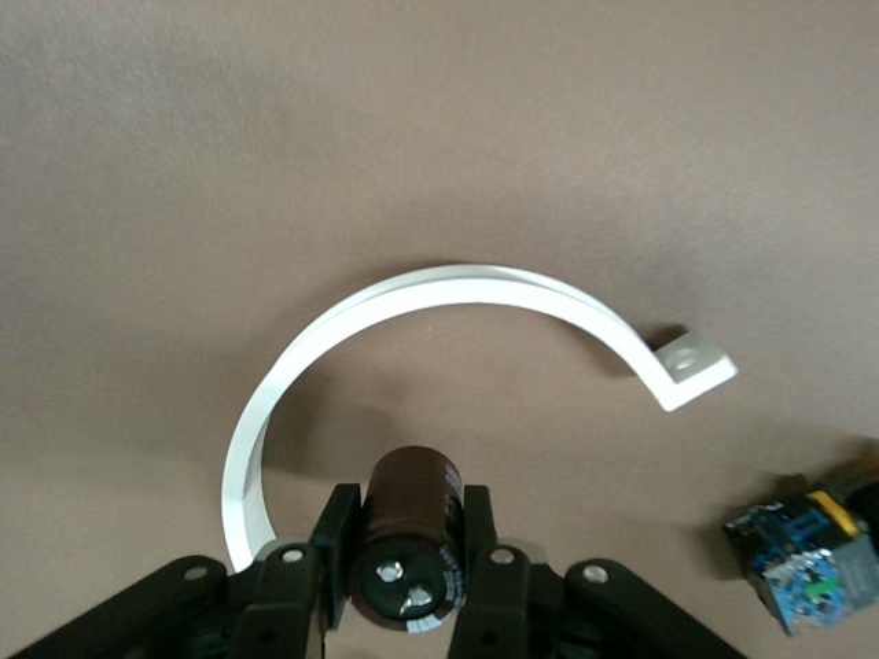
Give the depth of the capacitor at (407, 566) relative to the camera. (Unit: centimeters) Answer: 12.8 cm
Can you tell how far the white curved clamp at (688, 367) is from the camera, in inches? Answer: 6.7 in
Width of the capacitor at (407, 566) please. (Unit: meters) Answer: 0.025 m
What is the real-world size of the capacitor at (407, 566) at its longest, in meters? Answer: 0.051 m
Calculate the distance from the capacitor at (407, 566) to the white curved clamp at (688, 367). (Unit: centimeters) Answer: 10.6 cm
